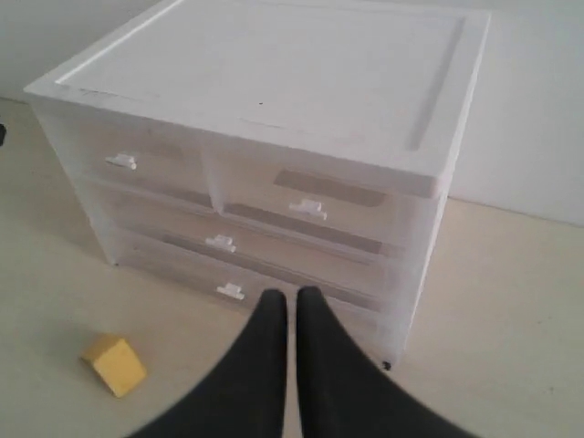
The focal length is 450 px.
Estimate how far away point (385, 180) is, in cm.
28.3
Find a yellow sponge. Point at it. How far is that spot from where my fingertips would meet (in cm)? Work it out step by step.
Where the fingertips would meet: at (288, 319), depth ≈ 12.0 cm
Yellow sponge: at (110, 355), depth ≈ 41.0 cm
Forward = object depth − fingertip depth = 41.0 − 12.0 = 29.0 cm
Right of the fingertips ≈ -16.2 cm
Down from the fingertips ≈ 10.8 cm
Total distance = √(forward² + right² + down²) = √(29.0² + (-16.2)² + 10.8²) = 34.9 cm
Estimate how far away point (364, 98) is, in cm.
34.0
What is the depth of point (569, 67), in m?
0.417
